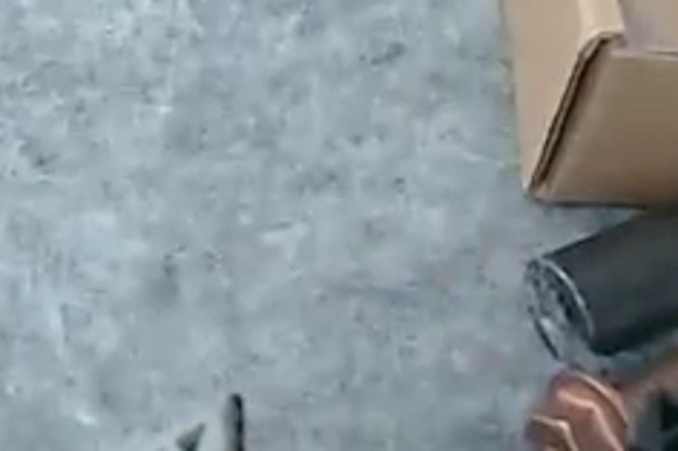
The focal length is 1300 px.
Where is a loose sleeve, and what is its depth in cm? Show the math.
Pixel: (647, 265)
Opposite edges: (624, 221), (672, 329)
Span in pixels = sqrt((672 - 624)^2 + (329 - 221)^2) = 118 px
Actual span: about 1.6 cm
Distance = focal length * actual span / span in pixels = 1300 * 1.6 / 118 = 17.6 cm
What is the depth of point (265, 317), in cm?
18.1
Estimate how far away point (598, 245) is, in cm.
17.8
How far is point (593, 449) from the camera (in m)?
0.163
